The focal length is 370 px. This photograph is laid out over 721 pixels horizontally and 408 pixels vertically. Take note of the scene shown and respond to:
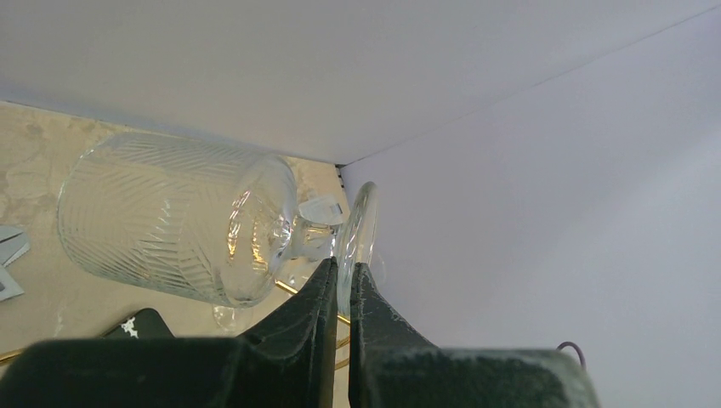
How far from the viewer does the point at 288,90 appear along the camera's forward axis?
1.757ft

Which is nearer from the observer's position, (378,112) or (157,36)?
(157,36)

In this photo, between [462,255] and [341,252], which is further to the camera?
[462,255]

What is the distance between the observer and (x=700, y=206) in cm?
72.5

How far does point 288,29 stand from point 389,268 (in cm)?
71.1

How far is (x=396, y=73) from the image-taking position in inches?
22.96

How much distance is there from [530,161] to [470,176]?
0.140 m

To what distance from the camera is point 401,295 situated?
980 mm

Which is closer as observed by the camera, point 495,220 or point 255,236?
point 255,236

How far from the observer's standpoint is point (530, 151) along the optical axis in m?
0.853

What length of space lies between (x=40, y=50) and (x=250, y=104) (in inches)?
9.72

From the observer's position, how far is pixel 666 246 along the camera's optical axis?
2.451ft

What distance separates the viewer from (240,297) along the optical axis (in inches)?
5.32

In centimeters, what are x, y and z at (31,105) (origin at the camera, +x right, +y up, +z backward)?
(-36.8, 11.1, -39.7)

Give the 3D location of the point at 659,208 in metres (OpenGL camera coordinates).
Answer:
(0.610, -0.003, -0.752)

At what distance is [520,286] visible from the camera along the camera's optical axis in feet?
2.818

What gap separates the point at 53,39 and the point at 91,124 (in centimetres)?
14.4

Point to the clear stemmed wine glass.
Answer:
[171,222]
